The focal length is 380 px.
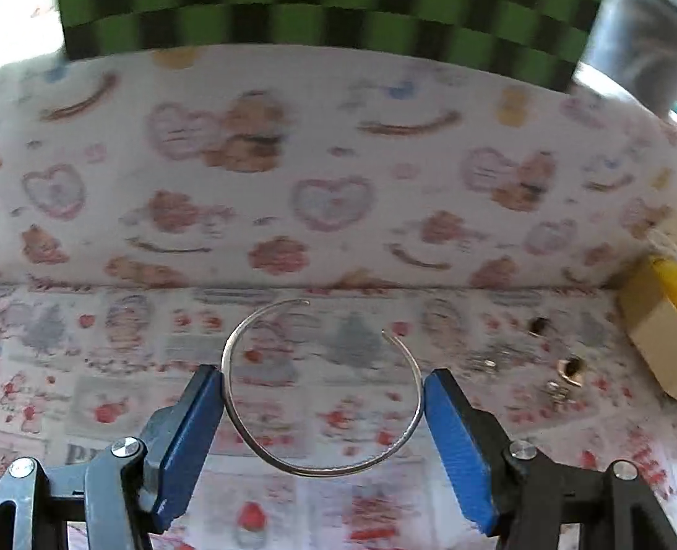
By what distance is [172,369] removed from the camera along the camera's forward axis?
0.17m

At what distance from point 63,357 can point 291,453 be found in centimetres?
12.9

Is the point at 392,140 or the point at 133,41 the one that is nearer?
the point at 133,41

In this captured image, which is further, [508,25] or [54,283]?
[54,283]

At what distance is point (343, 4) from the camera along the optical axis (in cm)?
8.5

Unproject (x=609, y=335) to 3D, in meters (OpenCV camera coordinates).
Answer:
(0.198, 0.044, 0.224)

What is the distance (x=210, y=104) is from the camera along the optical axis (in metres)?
0.12

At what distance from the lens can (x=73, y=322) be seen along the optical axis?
0.17m

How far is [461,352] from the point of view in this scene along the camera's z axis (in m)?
0.20

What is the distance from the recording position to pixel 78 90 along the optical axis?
106 mm

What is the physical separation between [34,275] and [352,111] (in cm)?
20.1

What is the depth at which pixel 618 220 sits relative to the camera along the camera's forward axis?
0.20 m

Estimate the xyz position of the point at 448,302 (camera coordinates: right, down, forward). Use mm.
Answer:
(66, 16, 221)

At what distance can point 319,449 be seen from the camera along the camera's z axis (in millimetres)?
155

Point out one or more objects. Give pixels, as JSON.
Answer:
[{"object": "chain", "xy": [560, 390]}, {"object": "thin silver open bangle", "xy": [323, 394]}, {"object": "dark jar", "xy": [651, 41]}]

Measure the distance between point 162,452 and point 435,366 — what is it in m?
0.15

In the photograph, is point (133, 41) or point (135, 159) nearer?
point (133, 41)
